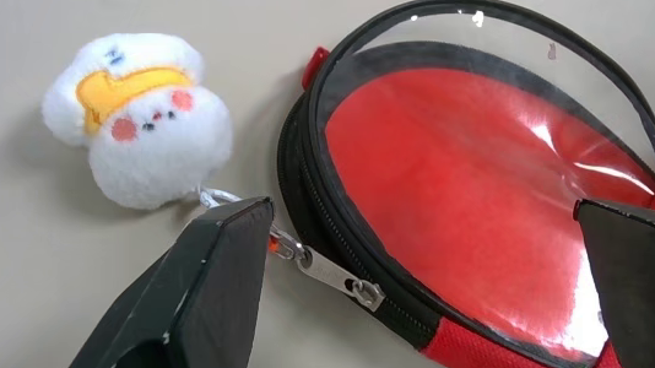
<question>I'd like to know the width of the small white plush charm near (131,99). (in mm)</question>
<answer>61 mm</answer>
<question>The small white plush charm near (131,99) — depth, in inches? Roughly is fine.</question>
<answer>6 in</answer>
